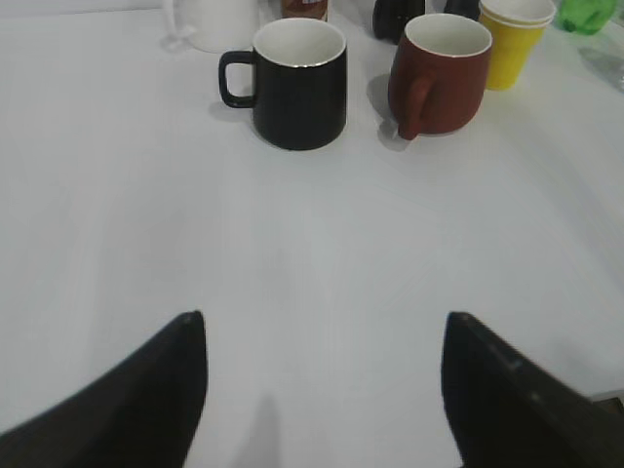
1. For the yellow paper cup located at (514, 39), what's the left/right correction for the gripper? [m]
right 0.189 m
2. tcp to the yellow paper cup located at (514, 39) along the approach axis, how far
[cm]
39.9 cm
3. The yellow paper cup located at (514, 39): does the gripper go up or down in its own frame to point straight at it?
up
